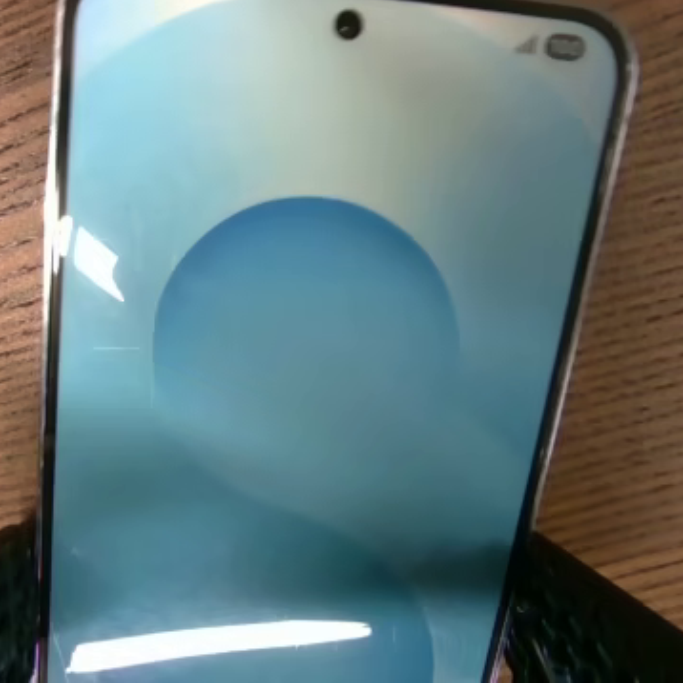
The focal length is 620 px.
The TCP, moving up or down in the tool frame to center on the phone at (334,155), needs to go 0.060 m up.
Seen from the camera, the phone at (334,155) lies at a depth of 0.073 m.
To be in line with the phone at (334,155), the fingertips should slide 0.008 m right.
